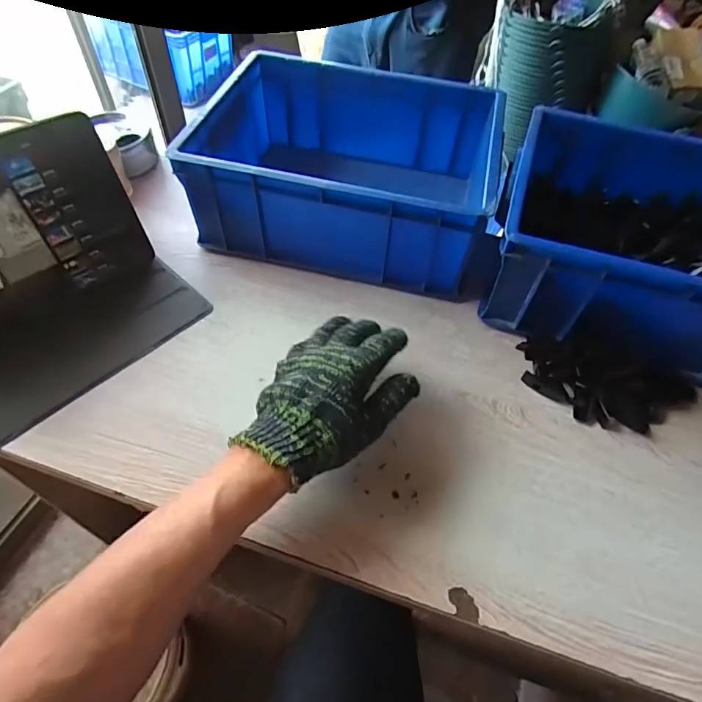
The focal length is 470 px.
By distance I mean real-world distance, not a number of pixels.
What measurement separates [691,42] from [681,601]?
147.6cm

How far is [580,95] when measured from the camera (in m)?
1.265

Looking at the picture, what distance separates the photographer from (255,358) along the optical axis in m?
0.490

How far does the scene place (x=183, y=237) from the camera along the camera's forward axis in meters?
0.590

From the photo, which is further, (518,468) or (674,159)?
(674,159)

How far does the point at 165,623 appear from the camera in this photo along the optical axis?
292 mm

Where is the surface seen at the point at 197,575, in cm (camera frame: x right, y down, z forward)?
(-10.2, 14.8, 30.9)

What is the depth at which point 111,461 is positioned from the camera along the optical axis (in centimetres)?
41.8

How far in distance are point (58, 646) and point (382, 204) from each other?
419mm

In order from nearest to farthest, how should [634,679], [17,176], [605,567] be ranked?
[634,679] → [605,567] → [17,176]

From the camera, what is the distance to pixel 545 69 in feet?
4.081

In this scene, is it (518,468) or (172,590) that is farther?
(518,468)

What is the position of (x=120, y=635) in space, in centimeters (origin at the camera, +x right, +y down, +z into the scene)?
(-13.4, 16.6, 27.2)

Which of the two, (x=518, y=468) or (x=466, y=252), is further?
(x=466, y=252)

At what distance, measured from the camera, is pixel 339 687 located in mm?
476

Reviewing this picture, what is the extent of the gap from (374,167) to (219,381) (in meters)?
0.410

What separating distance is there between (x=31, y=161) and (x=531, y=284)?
49.5 centimetres

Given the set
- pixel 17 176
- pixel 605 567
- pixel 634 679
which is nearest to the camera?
pixel 634 679

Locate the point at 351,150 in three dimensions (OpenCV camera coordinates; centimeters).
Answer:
(0.1, -30.1, 70.0)

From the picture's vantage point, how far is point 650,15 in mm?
1361

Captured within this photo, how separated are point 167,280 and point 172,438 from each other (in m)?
0.203

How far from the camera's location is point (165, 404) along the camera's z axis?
45.4cm

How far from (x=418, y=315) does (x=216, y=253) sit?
10.19 inches
